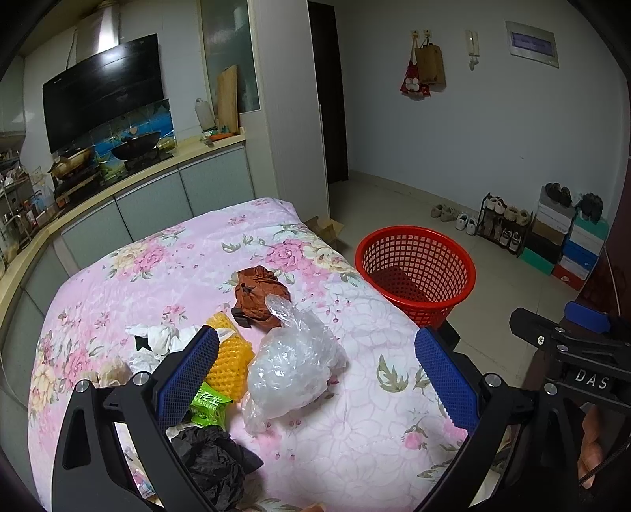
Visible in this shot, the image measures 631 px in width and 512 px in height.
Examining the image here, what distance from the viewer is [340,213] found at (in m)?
1.929

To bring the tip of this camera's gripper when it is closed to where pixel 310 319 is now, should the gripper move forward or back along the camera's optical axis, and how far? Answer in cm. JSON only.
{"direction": "forward", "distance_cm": 7.7}

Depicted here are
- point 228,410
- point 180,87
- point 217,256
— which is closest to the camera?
point 228,410

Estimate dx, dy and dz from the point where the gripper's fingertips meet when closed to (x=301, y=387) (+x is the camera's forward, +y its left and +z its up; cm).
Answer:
(3.5, 1.0, -6.0)

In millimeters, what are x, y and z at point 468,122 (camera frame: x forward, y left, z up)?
(1327, -1147, 1042)

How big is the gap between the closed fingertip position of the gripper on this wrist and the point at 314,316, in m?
0.084

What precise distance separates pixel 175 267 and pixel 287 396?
343mm

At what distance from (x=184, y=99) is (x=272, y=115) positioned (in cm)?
89.1

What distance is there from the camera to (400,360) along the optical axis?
22.7cm

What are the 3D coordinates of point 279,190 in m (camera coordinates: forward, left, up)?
(1.150, 0.172, 0.350)

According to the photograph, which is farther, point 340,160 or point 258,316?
point 340,160

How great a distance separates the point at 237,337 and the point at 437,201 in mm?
2136

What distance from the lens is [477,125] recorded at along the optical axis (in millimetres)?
1280

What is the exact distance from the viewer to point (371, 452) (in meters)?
0.154

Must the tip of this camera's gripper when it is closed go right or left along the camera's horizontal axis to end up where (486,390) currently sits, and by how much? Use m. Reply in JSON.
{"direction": "right", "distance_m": 0.057}

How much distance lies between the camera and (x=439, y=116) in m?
1.487

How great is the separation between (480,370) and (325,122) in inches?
91.88

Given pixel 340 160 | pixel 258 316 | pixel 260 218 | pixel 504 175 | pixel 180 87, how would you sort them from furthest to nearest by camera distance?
pixel 340 160 > pixel 504 175 > pixel 180 87 > pixel 260 218 > pixel 258 316

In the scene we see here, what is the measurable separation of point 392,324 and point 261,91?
1.051m

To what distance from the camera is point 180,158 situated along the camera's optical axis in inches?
39.15

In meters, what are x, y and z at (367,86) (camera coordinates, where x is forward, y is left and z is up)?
(1.809, -0.492, 1.647)

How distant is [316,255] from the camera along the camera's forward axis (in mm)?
374

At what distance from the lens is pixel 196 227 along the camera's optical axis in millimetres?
496

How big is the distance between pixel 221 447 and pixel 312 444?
78 mm

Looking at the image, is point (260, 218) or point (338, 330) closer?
point (338, 330)

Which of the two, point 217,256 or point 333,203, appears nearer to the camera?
point 217,256

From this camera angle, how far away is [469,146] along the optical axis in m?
1.432
